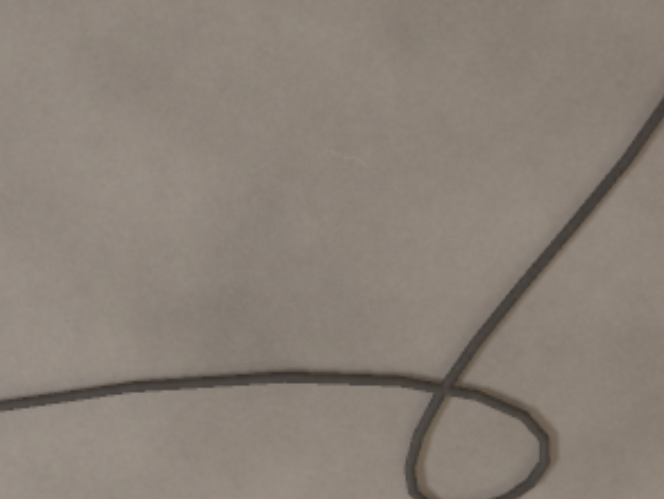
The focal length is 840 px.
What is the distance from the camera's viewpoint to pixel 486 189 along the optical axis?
23.5 cm

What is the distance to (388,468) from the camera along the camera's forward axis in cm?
23.7

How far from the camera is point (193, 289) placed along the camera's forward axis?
23.0cm

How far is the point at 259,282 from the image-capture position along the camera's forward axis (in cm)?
23.2

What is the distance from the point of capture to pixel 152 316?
230mm

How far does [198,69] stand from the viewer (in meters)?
0.228

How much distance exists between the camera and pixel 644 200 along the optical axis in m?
0.238

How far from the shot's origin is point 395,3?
0.756 ft

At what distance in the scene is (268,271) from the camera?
232mm
